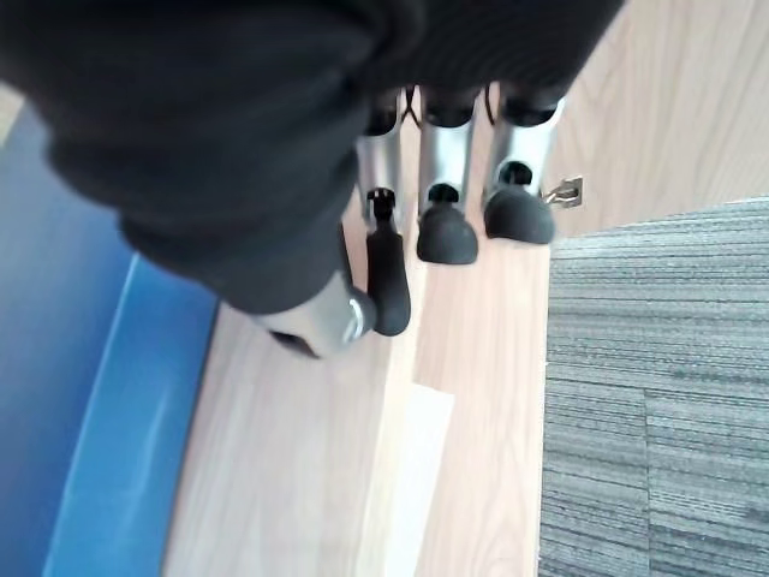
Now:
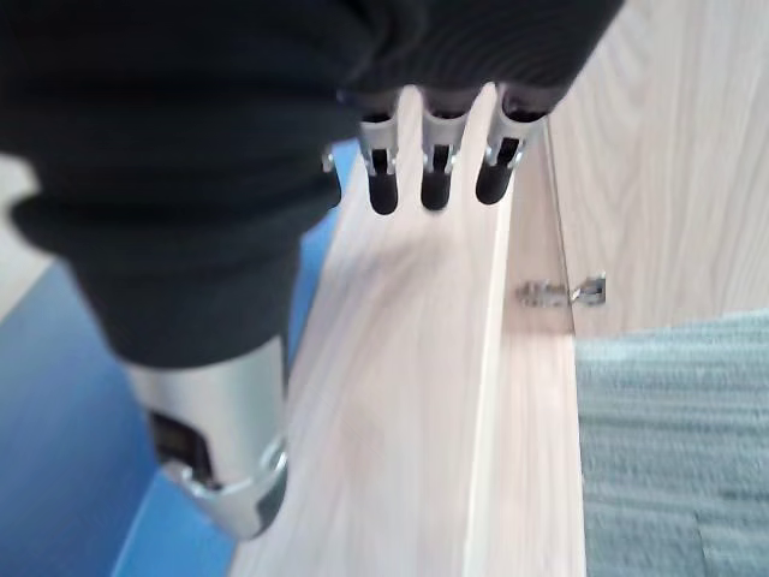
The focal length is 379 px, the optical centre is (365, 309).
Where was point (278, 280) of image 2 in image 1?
on the gripper
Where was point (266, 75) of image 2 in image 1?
on the gripper
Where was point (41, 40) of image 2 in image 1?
on the gripper
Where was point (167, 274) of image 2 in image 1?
on the gripper
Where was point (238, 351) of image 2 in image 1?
on the gripper
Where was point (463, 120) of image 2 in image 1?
moved
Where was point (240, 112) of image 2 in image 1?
on the gripper
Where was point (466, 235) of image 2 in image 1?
hidden
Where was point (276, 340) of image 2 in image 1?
on the gripper
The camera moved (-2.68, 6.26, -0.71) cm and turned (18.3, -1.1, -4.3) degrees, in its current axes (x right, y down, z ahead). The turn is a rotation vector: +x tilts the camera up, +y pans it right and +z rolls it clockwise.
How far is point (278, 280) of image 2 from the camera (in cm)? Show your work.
Match in image 1: it moves with the camera, so can't triangulate
Depth ≈ 6.5 cm
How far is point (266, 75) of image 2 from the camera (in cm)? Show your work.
Match in image 1: it moves with the camera, so can't triangulate
Depth ≈ 4.5 cm
